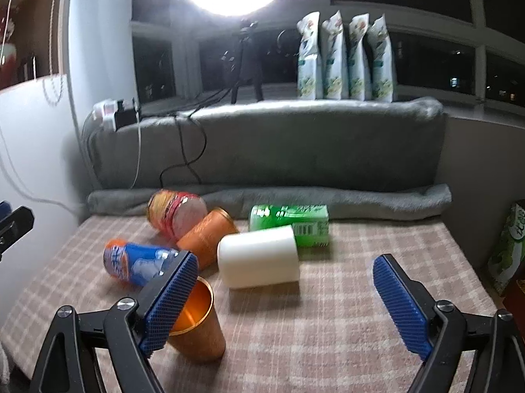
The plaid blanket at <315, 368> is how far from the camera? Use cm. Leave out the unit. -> 19.1
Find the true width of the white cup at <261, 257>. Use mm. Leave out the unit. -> 68
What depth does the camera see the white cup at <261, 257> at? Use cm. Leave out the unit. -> 27.3
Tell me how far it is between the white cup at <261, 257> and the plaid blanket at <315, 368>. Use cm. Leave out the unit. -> 14.2
